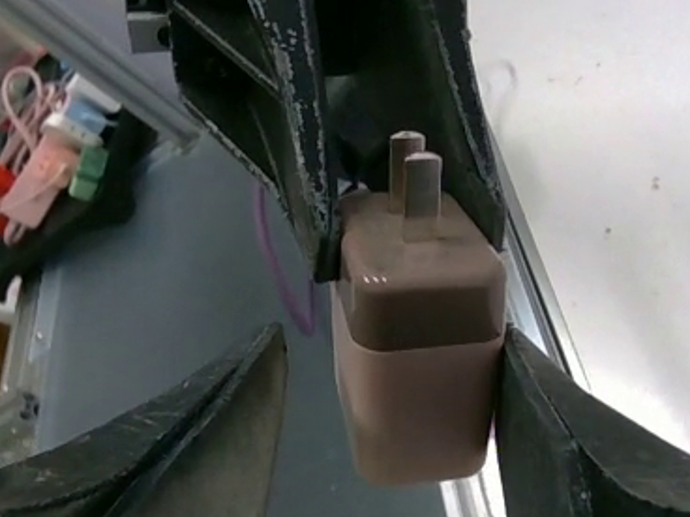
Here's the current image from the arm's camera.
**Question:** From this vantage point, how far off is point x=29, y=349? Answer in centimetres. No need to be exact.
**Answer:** 82 centimetres.

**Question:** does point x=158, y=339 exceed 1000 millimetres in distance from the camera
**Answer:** Nope.

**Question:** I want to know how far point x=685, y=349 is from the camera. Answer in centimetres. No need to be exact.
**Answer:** 37 centimetres.

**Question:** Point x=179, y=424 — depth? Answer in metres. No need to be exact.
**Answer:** 0.09 metres.

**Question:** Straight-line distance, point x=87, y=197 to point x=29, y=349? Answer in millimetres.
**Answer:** 176 millimetres.

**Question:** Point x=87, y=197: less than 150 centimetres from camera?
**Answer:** Yep.

